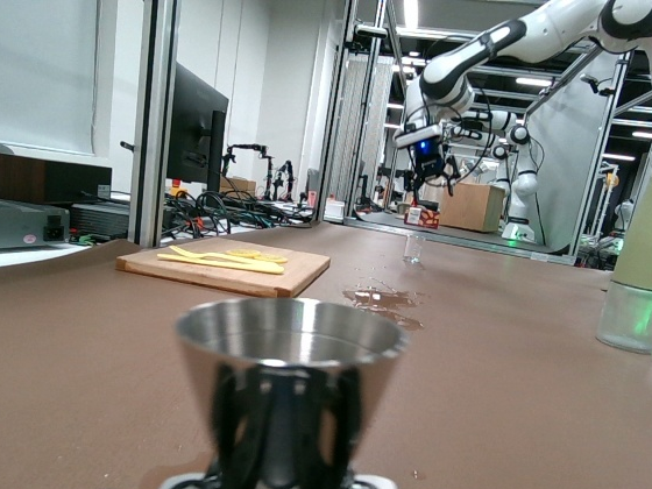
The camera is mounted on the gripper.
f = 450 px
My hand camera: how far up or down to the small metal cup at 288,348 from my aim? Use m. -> Up 0.044 m.
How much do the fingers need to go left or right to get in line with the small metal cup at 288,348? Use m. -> Right 0.002 m.
